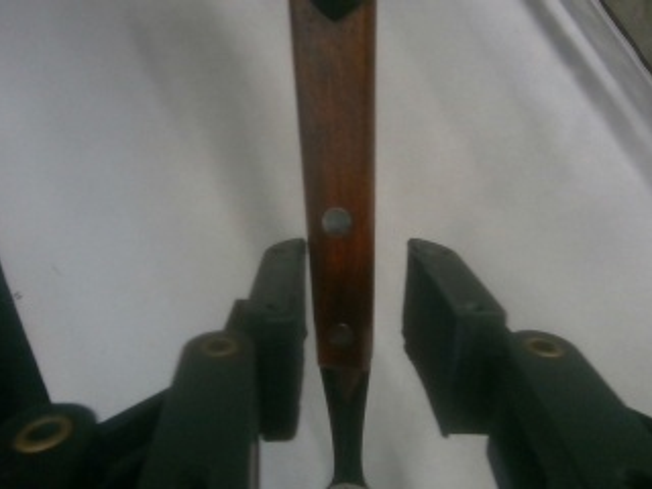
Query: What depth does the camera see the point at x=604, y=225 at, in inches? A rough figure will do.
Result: 6 inches
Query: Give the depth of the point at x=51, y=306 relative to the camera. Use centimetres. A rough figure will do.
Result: 16 centimetres
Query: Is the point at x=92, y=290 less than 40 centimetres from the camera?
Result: yes
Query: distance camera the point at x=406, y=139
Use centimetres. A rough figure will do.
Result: 17 centimetres
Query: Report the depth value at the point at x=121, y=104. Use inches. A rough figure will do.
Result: 7 inches
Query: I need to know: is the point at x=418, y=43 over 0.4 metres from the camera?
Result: no
